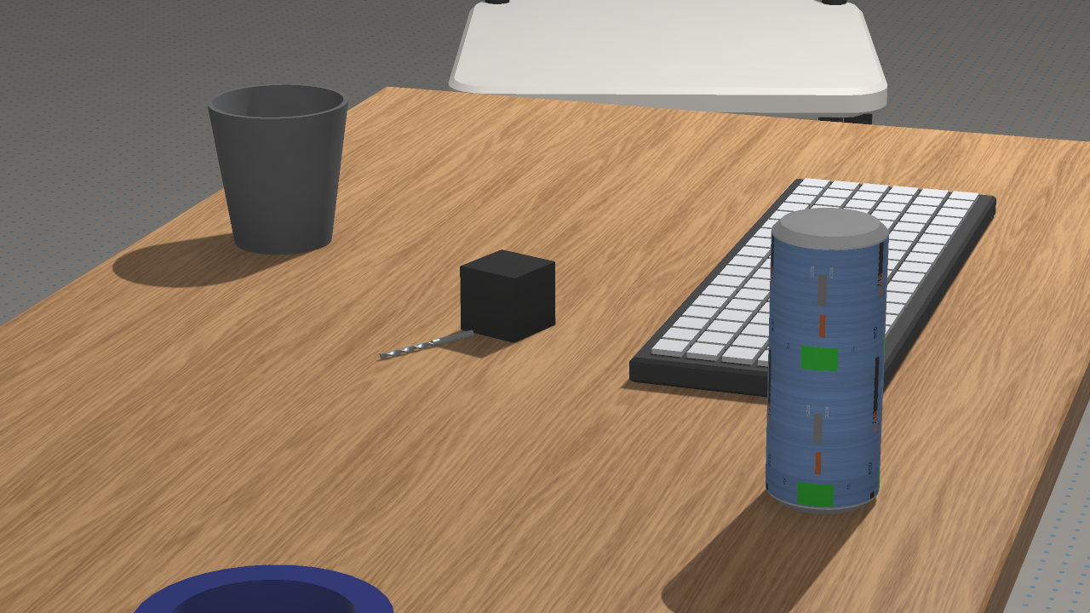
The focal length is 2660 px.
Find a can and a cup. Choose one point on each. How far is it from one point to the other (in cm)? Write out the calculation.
Can: pixel (826, 359), depth ≈ 119.5 cm
Cup: pixel (280, 163), depth ≈ 157.5 cm
Difference across the image ≈ 30.4 cm
Depth difference = 157.5 − 119.5 = 38.0 cm
Distance = √(difference across the image² + depth difference²) = √(30.4² + 38.0²) = 48.7 cm
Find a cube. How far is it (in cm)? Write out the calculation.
Location: (507, 295)
Opposite edges: (461, 296), (554, 296)
Size in pixels = 554 − 461 = 93 px
Real size ≈ 5.2 cm
Distance = focal length × real size / size in pixels = 2660 × 5.2 / 93 = 148.7 cm
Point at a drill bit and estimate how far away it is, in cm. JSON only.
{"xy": [431, 343], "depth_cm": 144.1}
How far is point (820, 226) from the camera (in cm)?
119.6
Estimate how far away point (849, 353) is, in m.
1.195
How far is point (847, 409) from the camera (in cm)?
120.4
